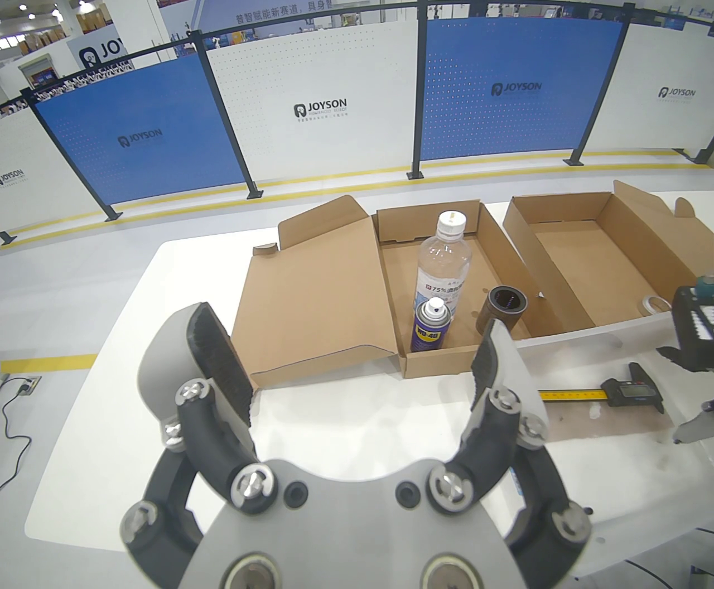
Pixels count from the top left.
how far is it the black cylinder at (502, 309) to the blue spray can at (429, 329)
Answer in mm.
That's roughly 109mm.
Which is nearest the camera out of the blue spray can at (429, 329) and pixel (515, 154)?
That's the blue spray can at (429, 329).
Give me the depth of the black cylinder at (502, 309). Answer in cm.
34.9cm.
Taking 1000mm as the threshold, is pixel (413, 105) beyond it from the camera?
Yep
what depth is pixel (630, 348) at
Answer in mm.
Around 344mm.
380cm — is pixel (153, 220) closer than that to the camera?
Yep
